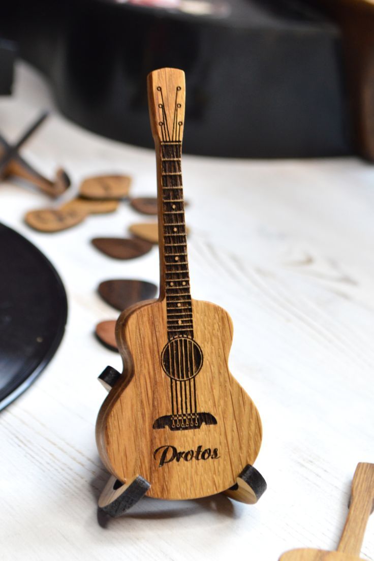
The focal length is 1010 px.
Of the two, the dark wooden pick near 122,247 and the guitar bridge, the one nearest the camera is the guitar bridge.
At its longest, the dark wooden pick near 122,247 measures roughly 32 mm.
As the crow flies, the dark wooden pick near 122,247 to the guitar bridge near 184,421 is 200 mm.
